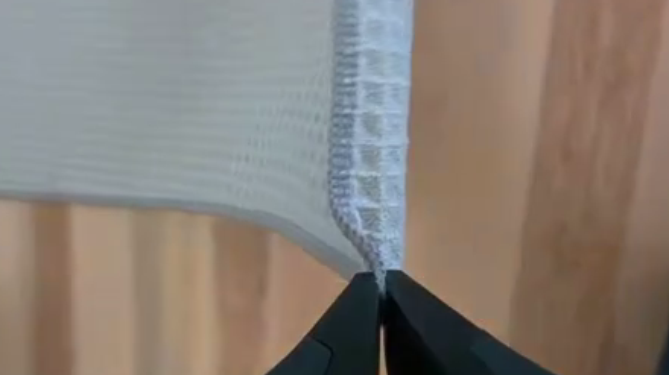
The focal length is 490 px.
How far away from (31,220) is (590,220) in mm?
325

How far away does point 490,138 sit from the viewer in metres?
0.24

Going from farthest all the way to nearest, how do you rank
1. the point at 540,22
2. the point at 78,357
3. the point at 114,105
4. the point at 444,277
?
the point at 78,357, the point at 114,105, the point at 444,277, the point at 540,22

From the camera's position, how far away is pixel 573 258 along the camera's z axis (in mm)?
241

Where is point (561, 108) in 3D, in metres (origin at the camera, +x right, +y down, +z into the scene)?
(0.108, -0.037, 0.235)

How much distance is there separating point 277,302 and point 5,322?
0.641 feet

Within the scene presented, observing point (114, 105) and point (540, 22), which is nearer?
point (540, 22)

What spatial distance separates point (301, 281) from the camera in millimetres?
273

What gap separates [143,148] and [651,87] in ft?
0.86

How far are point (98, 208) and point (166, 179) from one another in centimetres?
5.2

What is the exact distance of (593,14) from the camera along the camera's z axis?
228mm

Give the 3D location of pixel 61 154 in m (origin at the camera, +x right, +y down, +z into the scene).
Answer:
(-0.165, -0.020, 0.296)

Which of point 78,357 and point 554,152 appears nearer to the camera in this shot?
point 554,152

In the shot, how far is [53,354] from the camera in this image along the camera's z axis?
0.32 m

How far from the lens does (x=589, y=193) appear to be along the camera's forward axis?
236mm

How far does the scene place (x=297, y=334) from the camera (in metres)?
0.28

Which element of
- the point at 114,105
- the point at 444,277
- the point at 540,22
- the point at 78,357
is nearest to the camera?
the point at 540,22

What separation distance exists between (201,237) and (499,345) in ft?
0.78

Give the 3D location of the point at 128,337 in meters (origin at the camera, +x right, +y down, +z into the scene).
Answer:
(-0.129, 0.094, 0.302)

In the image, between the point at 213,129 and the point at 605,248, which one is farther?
the point at 213,129

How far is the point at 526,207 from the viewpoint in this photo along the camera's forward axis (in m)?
0.24

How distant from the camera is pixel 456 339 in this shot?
0.07 meters

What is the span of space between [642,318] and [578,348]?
0.03m
